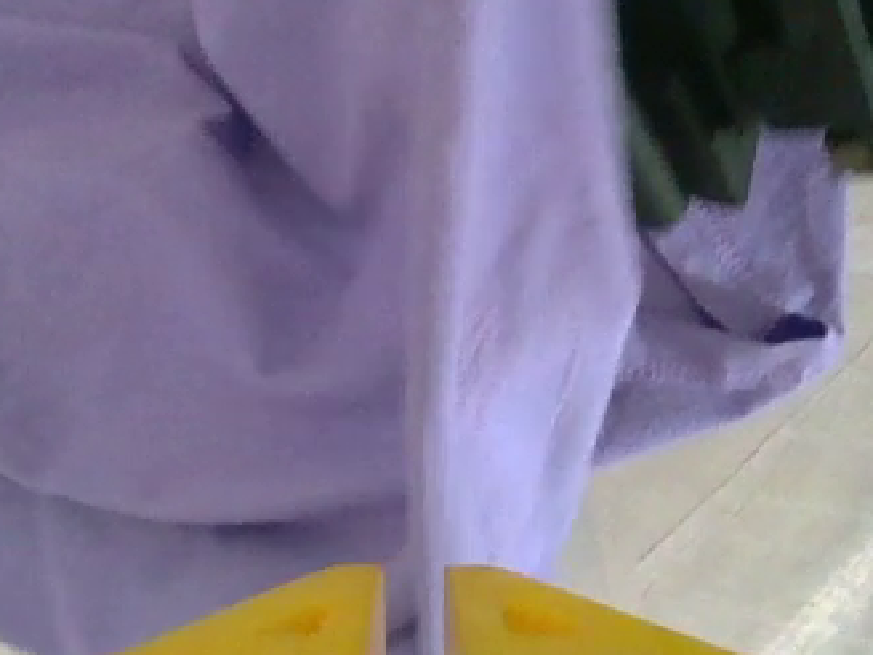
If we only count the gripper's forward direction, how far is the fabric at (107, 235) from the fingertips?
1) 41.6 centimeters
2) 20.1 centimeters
2
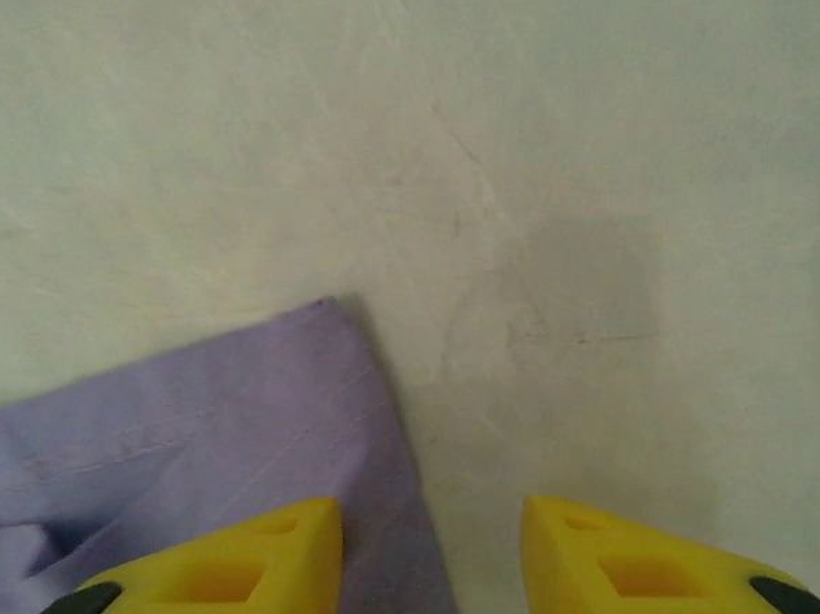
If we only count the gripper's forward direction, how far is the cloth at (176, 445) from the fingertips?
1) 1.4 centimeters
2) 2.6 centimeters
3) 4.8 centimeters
2
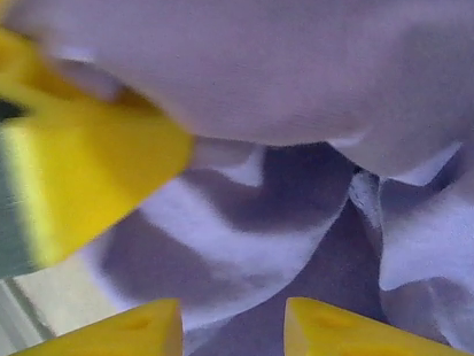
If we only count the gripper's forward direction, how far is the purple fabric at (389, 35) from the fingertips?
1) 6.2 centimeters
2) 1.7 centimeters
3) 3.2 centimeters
2
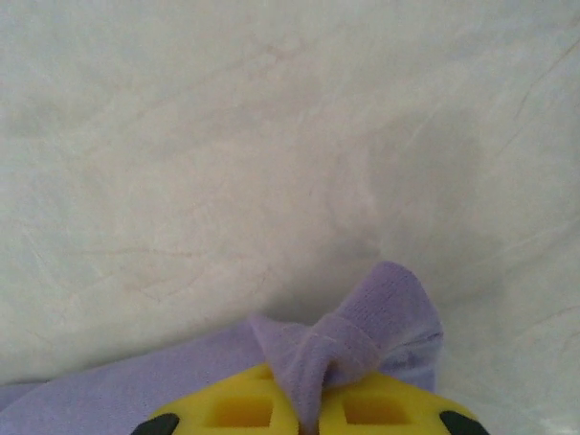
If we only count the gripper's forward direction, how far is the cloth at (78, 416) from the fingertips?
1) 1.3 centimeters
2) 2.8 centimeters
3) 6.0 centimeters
2
